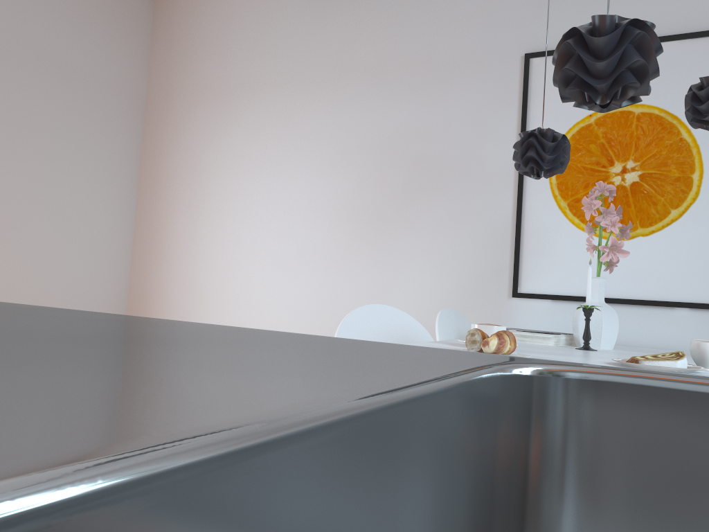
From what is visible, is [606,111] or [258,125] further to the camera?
[258,125]

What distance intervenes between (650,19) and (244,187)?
2.04m

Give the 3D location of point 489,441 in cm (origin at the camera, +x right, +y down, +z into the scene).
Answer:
(5, 6, 20)

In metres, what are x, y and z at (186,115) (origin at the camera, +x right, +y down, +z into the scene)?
(-0.87, -0.84, 3.58)

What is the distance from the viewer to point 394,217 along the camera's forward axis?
2.89 metres

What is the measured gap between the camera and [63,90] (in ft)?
10.7

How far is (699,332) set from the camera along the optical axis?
226 centimetres

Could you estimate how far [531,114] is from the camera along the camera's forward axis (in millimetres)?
2616

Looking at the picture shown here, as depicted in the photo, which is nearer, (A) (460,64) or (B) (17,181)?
(A) (460,64)

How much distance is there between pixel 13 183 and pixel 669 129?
2.95m

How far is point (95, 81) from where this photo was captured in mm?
3423

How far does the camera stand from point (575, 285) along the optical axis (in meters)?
2.47

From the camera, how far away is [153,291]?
3.58 metres

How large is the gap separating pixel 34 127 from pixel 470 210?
2.20 metres

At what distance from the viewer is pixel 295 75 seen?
10.6 feet

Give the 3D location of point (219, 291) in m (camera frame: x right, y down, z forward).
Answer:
(-0.64, 0.18, 3.35)

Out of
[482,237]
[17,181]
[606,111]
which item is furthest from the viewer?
[17,181]

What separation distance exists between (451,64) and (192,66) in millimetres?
1590

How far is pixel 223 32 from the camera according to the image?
3.50 meters

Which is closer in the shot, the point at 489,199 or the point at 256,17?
the point at 489,199

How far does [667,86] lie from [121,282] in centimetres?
296

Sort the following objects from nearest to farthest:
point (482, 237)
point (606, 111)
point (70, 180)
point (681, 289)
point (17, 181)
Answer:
point (606, 111), point (681, 289), point (482, 237), point (17, 181), point (70, 180)

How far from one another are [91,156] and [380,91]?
5.43 ft
